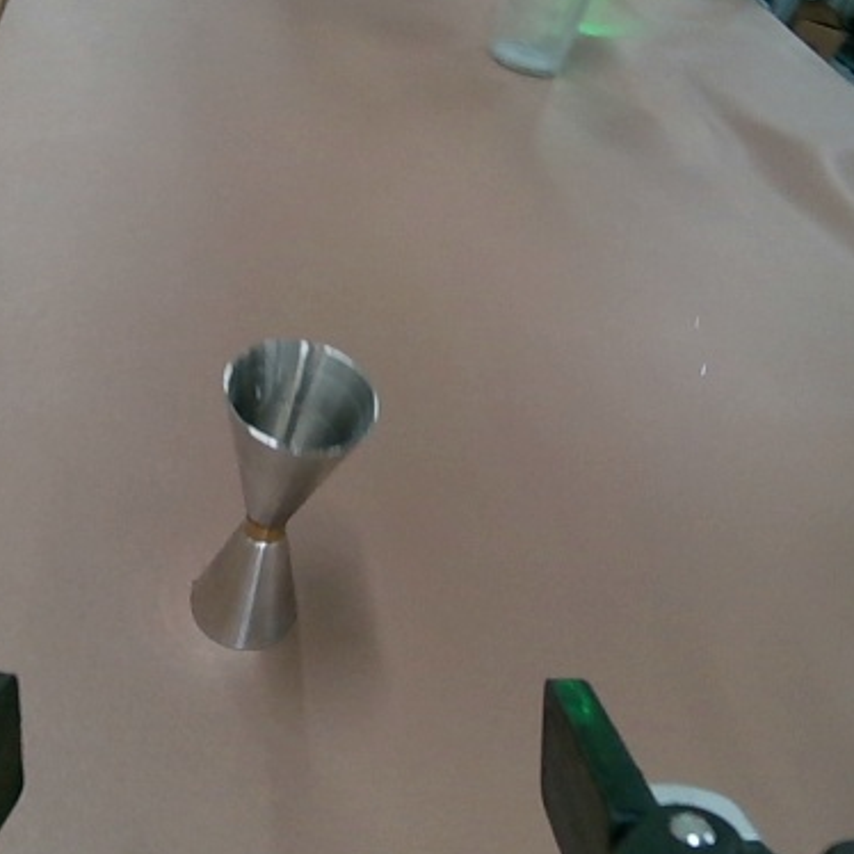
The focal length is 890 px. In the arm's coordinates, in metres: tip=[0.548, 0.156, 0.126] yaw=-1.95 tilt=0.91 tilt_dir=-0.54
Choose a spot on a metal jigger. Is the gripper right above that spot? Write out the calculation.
Metal jigger: pixel (282, 514)
Where the gripper would land: below the image
Gap right in the image ≈ 0.007 m
Gap up in the image ≈ 0.106 m
Image right, in the arm's axes = (cos(yaw), sin(yaw)) = (cos(-1.95), sin(-1.95)) = (-0.370, -0.929)
Image up, in the arm's axes = (-sin(yaw), cos(yaw)) = (0.929, -0.370)
Move = gap right × image right + gap up × image up = 0.007 × (-0.370, -0.929) + 0.106 × (0.929, -0.370) = (0.096, -0.046) m
Goal = tip + move = (0.548, 0.156) + (0.096, -0.046) = (0.644, 0.110) m
Length of the move = √(0.096² + (-0.046)²) = 0.106 m
Lined up (within 0.02 m)? 0.106 ≥ 0.02, so no
